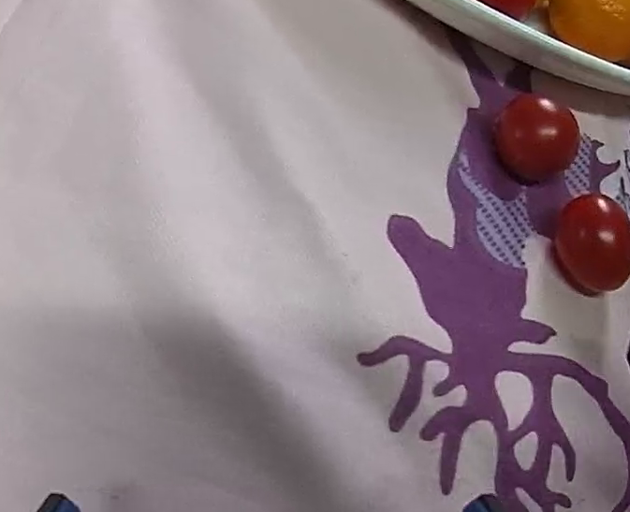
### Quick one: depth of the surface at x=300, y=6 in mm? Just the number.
215

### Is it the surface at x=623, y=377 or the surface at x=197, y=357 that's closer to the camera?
surface at x=197, y=357

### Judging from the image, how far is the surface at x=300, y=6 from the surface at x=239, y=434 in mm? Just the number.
164

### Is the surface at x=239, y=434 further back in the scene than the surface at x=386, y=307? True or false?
False

